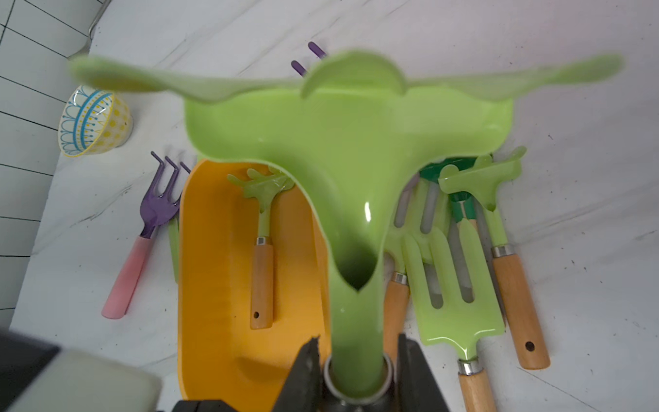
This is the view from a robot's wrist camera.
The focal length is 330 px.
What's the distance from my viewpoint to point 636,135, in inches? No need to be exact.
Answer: It's roughly 10 in from the lens.
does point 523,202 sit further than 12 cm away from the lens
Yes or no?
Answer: yes
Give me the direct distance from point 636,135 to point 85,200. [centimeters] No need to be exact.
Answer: I'd say 73 cm.
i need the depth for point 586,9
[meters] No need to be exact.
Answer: It's roughly 0.28 m from the lens.
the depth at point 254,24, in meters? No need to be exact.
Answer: Approximately 0.47 m.
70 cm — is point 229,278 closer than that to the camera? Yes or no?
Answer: yes
